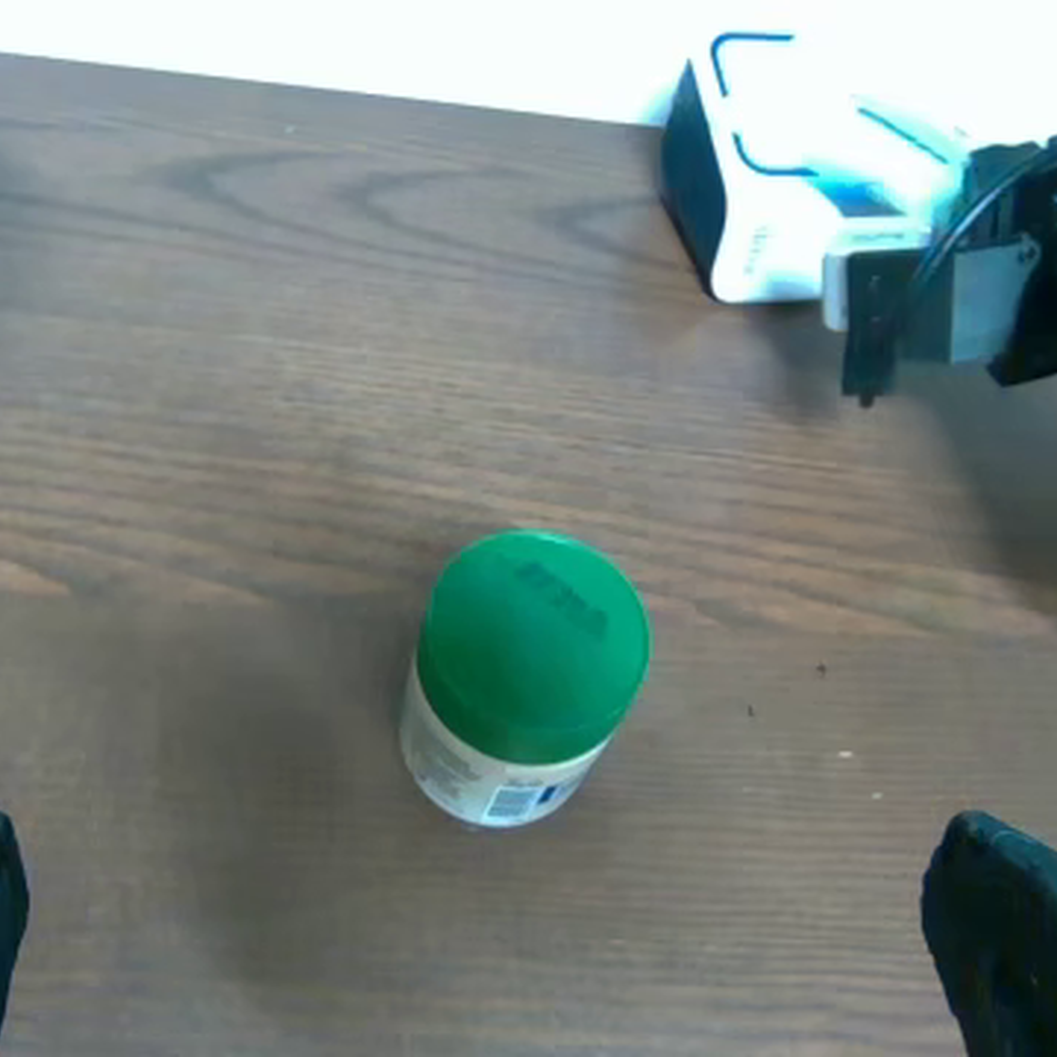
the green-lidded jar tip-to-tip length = 9.9 cm
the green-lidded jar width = 6.0 cm
